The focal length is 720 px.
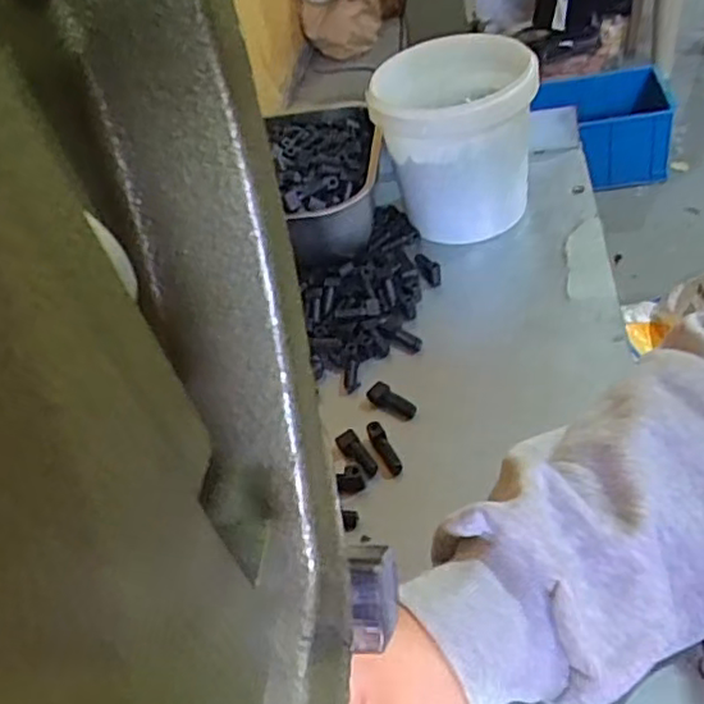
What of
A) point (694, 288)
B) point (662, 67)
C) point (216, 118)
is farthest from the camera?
point (662, 67)

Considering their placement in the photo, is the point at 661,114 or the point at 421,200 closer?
the point at 421,200

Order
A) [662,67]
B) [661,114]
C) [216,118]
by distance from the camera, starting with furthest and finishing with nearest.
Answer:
1. [662,67]
2. [661,114]
3. [216,118]

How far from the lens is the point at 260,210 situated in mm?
143

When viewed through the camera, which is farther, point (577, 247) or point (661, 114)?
point (661, 114)

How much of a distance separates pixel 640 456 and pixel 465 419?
0.507ft

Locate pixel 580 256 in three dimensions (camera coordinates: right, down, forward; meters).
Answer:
(0.172, -0.072, 0.543)

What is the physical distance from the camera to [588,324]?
488 millimetres

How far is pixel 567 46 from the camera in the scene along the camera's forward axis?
228.1 centimetres

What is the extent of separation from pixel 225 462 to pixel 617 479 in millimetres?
211

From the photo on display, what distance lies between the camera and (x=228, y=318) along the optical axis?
0.150 m

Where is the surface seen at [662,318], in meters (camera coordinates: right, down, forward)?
(0.574, -0.063, 1.332)

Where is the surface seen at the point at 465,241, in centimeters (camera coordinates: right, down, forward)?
(9.0, -8.8, 57.4)

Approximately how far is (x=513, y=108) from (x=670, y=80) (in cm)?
204.4

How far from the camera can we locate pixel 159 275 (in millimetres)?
150

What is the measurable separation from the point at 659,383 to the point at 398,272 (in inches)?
9.97

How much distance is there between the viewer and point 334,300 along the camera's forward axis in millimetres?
541

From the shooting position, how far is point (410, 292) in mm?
540

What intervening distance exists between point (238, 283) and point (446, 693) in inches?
7.30

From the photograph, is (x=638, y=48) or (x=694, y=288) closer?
(x=694, y=288)

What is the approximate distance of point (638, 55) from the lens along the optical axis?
2.351 metres

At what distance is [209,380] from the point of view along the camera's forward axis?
154 millimetres

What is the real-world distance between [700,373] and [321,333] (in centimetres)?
25.8
